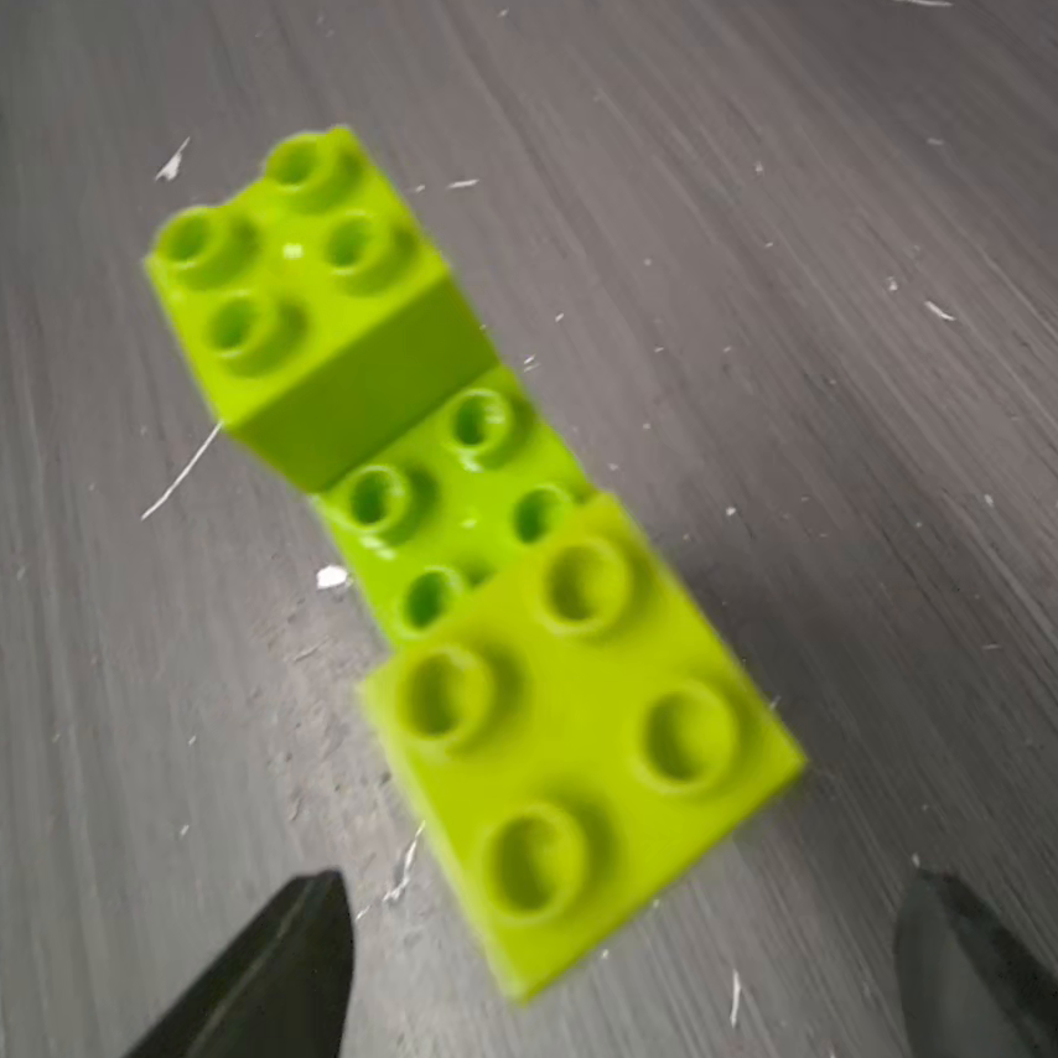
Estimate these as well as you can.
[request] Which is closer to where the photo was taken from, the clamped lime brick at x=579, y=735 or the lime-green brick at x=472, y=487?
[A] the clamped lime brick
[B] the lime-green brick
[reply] A
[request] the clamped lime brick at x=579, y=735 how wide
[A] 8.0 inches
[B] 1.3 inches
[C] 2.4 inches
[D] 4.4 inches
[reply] B
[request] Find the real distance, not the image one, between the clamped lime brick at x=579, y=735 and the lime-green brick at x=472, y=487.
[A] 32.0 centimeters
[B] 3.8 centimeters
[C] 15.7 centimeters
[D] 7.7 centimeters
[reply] B
